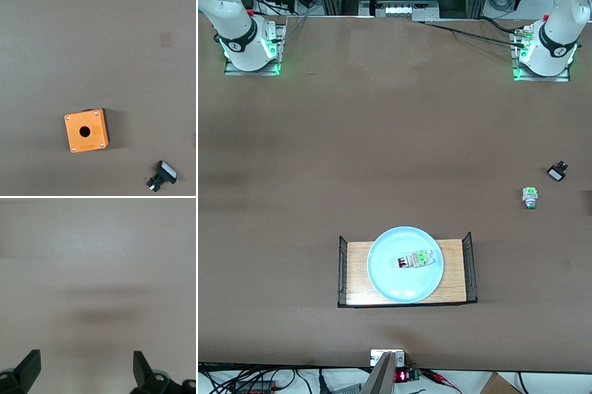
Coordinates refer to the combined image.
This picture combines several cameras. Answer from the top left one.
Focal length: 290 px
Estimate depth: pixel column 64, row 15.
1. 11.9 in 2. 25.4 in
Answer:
2. 25.4 in
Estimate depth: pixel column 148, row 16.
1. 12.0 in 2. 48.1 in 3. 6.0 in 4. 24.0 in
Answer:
4. 24.0 in
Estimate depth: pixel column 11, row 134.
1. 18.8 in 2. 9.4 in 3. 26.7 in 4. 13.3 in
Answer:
3. 26.7 in
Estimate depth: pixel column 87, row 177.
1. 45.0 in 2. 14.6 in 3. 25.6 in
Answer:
3. 25.6 in
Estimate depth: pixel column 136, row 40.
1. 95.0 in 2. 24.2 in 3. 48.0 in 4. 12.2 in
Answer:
2. 24.2 in
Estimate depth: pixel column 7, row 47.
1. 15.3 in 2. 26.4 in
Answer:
2. 26.4 in
